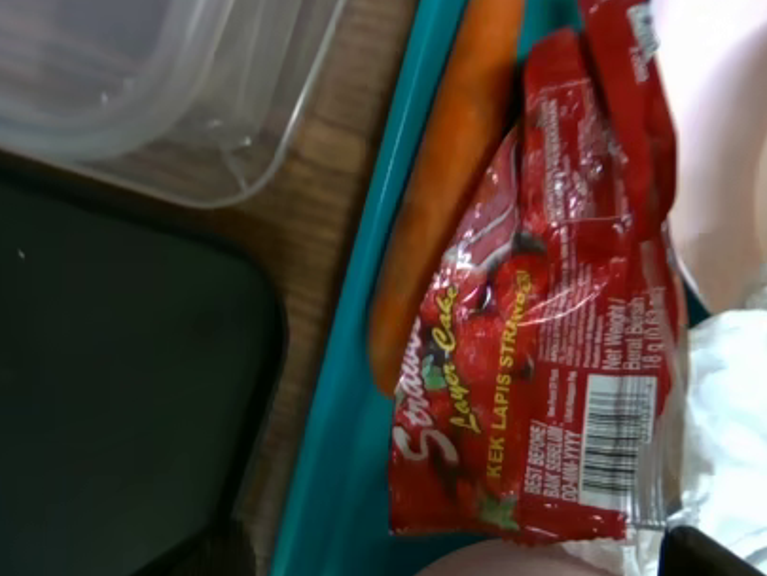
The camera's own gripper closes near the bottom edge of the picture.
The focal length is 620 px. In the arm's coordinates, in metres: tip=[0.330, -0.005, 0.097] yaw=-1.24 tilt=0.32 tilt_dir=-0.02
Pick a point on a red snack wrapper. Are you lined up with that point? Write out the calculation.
Red snack wrapper: pixel (538, 410)
Where the gripper would land: (429, 445)
Gap right in the image ≈ 0.027 m
Gap up in the image ≈ 0.005 m
Image right, in the arm's axes = (cos(yaw), sin(yaw)) = (cos(-1.24), sin(-1.24)) = (0.325, -0.946)
Image up, in the arm's axes = (-sin(yaw), cos(yaw)) = (0.946, 0.325)
Move = gap right × image right + gap up × image up = 0.027 × (0.325, -0.946) + 0.005 × (0.946, 0.325) = (0.014, -0.024) m
Goal = tip + move = (0.330, -0.005) + (0.014, -0.024) = (0.344, -0.029) m
Distance to move = √(0.014² + (-0.024)²) = 0.028 m
Lined up (within 0.02 m)? 0.028 ≥ 0.02, so no
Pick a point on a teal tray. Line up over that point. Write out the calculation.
Teal tray: pixel (339, 565)
Where the gripper would land: (429, 445)
Gap right in the image ≈ -0.026 m
Gap up in the image ≈ -0.058 m
Image right, in the arm's axes = (cos(yaw), sin(yaw)) = (cos(-1.24), sin(-1.24)) = (0.325, -0.946)
Image up, in the arm's axes = (-sin(yaw), cos(yaw)) = (0.946, 0.325)
Move = gap right × image right + gap up × image up = -0.026 × (0.325, -0.946) + (-0.058) × (0.946, 0.325) = (-0.063, 0.006) m
Goal = tip + move = (0.330, -0.005) + (-0.063, 0.006) = (0.267, 0.001) m
Distance to move = √((-0.063)² + 0.006²) = 0.063 m
Lined up before moving (within 0.02 m)? 0.063 ≥ 0.02, so no
